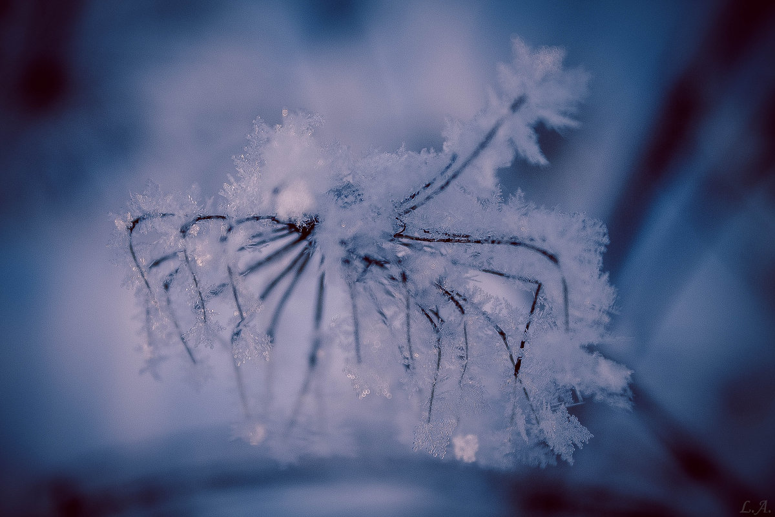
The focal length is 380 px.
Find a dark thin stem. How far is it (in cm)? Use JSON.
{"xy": [500, 273], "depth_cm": 3.8}
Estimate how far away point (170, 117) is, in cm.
4.3
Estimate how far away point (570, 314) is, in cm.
3.9
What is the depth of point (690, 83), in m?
0.04
